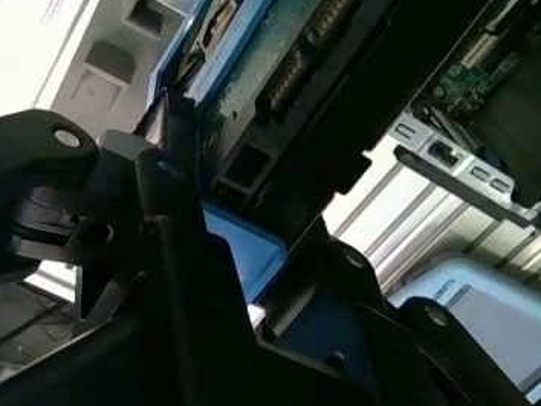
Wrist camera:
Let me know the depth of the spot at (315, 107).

12.1 centimeters

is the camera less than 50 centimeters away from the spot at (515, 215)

yes

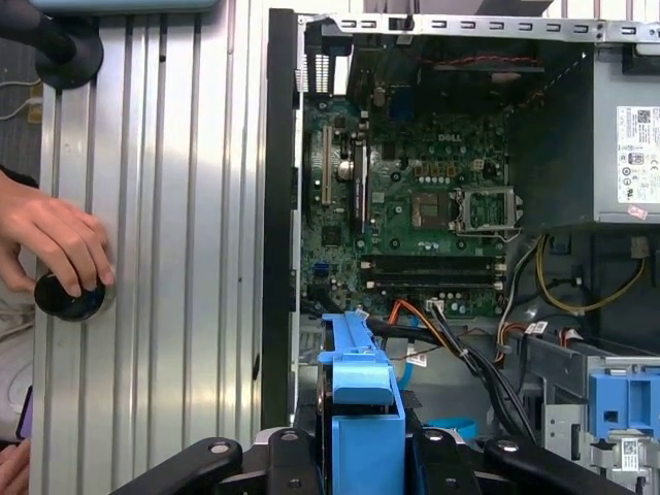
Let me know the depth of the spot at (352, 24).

30.5 centimeters

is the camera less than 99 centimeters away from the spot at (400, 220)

yes

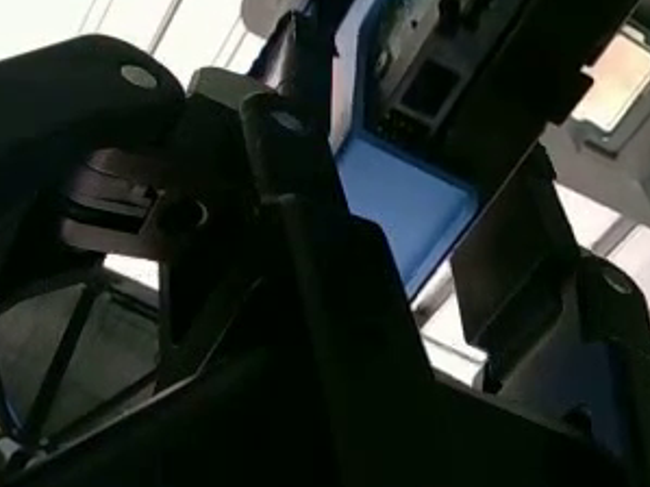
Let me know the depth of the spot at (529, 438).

8.9 centimeters

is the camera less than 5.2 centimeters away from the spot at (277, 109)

no

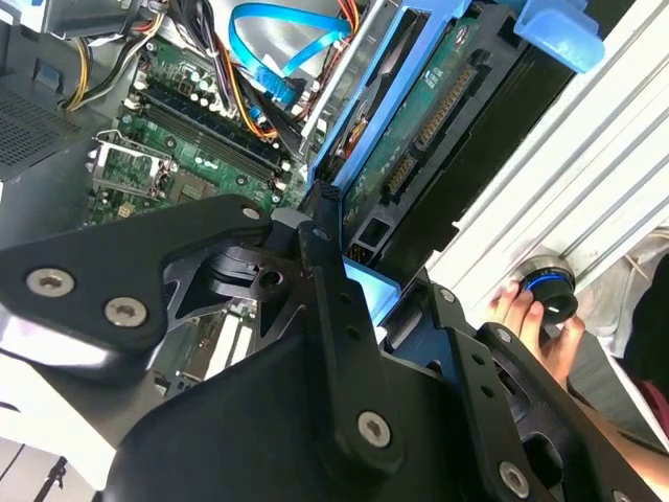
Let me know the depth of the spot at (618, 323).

74.7 centimeters

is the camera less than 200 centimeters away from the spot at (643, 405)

yes

